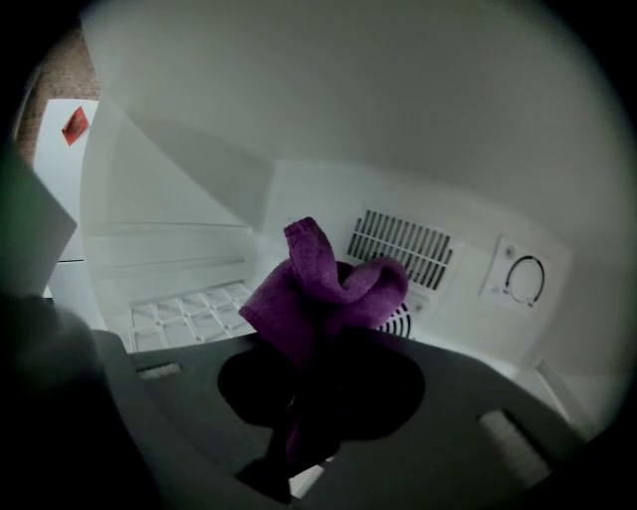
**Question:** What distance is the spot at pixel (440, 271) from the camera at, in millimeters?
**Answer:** 101 millimeters.

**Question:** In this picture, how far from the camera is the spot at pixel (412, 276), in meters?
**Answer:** 0.112 meters.

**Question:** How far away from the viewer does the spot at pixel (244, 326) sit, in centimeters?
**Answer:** 13.4 centimeters.

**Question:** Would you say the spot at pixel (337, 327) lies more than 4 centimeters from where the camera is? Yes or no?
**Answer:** Yes.

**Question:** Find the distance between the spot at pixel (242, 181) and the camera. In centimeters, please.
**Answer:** 15.6 centimeters.

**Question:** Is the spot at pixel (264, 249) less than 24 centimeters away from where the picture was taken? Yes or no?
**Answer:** Yes.

